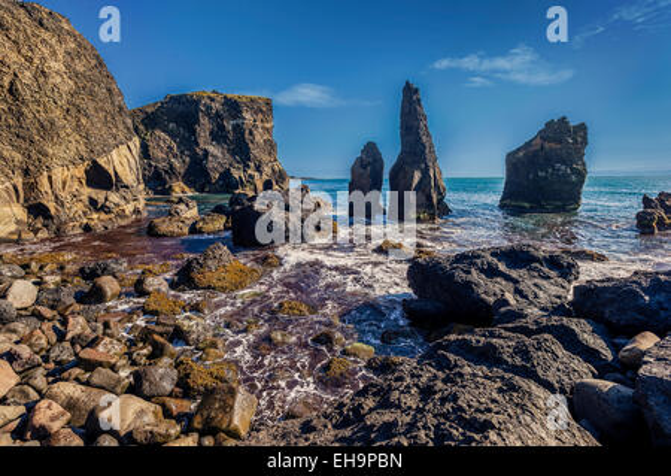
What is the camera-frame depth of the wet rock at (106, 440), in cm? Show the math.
Edges: (93, 443), (119, 443)
Physical span parallel to the image plane ~ 35.1 cm
Apparent span = 119 - 93 = 26 px
Focal length ~ 280 px
Depth = focal length * physical span / apparent span = 280 * 35.1 / 26 = 378.0 cm
